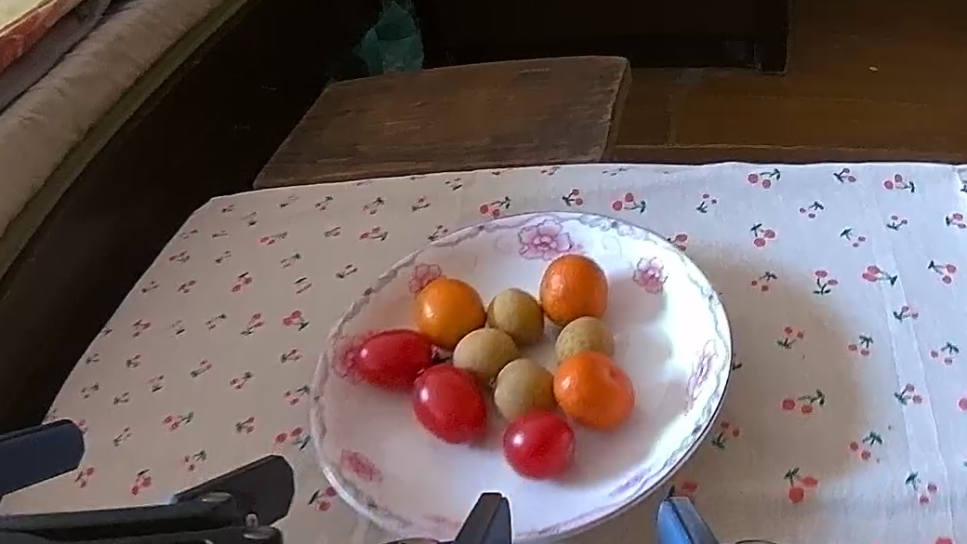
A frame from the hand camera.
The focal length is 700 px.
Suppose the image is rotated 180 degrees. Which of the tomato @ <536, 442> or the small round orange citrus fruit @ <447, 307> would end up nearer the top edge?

The tomato

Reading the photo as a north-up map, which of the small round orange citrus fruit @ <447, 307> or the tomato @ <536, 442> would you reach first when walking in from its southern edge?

The tomato

